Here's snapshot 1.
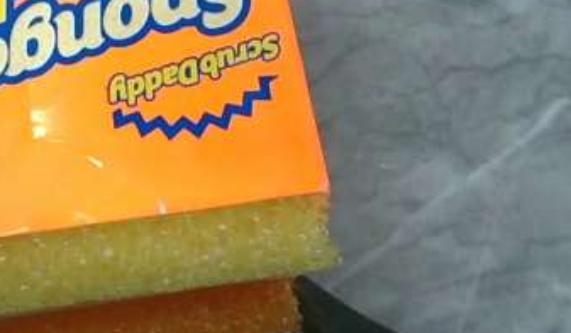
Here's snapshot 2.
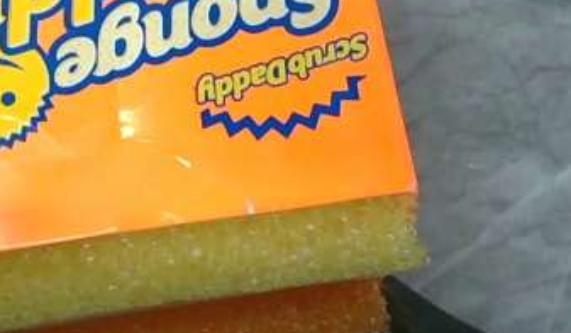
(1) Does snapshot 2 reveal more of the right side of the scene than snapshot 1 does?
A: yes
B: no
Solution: B: no
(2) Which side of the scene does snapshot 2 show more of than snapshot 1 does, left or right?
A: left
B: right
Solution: A: left
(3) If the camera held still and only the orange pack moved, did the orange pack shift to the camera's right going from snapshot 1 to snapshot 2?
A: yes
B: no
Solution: A: yes
